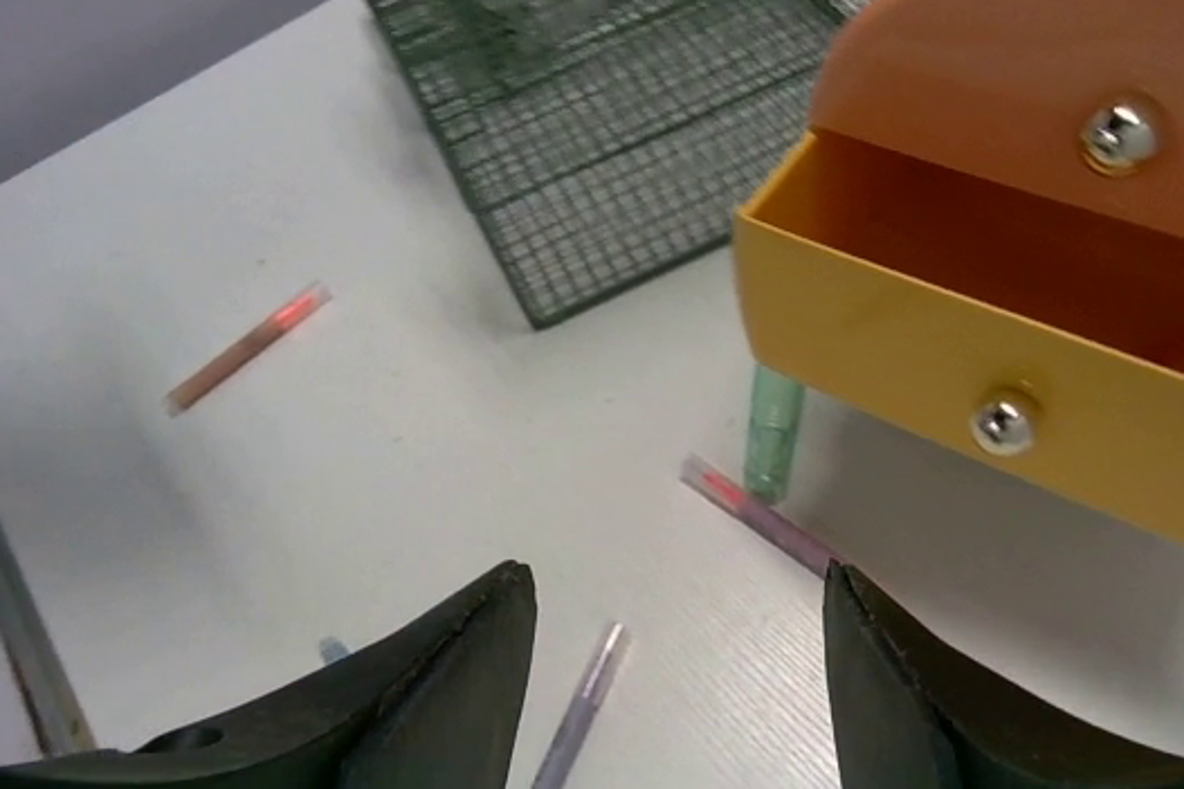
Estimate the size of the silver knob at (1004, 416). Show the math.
Actual size ≈ 2.0 cm
Endpoints: (1004, 392), (1004, 455)
Size in the image = 455 - 392 = 63 px
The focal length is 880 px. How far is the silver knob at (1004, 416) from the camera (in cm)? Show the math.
Depth = focal length × actual size / size in the image = 880 × 2.0 / 63 = 27.9 cm
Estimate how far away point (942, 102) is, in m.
0.280
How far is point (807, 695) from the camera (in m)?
0.391
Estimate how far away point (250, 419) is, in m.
0.519
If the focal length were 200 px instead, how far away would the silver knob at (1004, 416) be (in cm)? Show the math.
Depth = focal length × actual size / size in the image = 200 × 2.0 / 63 = 6.3 cm
